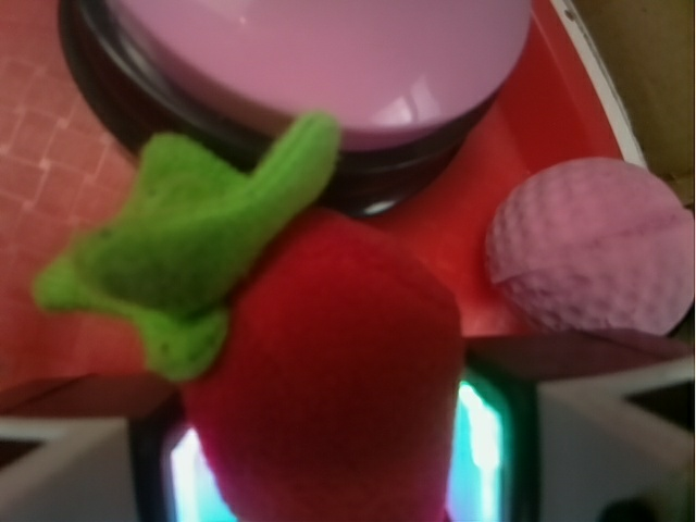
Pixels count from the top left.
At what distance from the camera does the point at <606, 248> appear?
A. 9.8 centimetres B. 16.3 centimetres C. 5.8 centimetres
C

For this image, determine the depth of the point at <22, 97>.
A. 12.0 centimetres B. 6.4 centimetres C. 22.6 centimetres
B

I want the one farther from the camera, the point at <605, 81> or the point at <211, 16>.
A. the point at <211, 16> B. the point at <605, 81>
B

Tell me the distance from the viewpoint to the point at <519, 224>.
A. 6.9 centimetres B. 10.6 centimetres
A

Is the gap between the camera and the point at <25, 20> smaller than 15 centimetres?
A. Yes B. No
A

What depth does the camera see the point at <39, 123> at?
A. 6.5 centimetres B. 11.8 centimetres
A

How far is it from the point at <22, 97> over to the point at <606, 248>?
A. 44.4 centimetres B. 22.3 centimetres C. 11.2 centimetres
C

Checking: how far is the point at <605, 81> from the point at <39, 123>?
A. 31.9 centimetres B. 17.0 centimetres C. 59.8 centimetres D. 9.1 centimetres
B

